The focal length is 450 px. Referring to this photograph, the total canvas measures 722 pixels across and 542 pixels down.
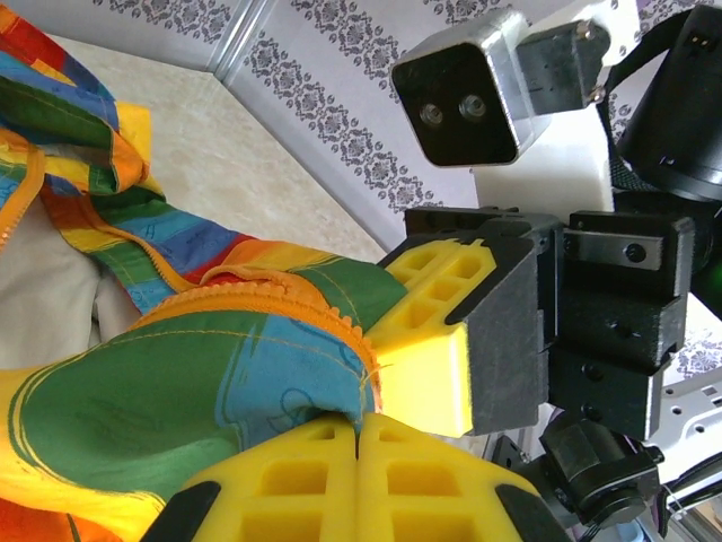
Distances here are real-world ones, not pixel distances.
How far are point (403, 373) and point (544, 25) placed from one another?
0.357ft

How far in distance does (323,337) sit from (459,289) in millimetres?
51

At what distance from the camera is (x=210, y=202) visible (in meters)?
0.495

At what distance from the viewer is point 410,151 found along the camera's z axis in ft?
2.369

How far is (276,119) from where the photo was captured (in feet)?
2.647

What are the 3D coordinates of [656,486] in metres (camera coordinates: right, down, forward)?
(0.242, 0.169, 0.351)

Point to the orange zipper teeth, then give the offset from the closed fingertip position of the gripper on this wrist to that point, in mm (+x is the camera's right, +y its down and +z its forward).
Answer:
(328, 328), offset (-6, -23, -2)

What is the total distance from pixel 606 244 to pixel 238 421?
0.121 metres

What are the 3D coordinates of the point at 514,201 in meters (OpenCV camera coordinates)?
(0.061, -0.028, 0.168)

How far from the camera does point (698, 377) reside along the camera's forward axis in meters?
0.368

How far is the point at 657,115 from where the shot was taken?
172mm

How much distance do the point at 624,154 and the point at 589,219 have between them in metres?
0.063

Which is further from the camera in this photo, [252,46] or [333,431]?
[252,46]

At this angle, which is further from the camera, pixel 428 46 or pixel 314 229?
pixel 314 229

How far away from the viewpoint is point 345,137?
0.762 metres

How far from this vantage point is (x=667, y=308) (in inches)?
4.98

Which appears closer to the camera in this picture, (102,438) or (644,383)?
(102,438)

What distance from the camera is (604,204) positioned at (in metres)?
0.148
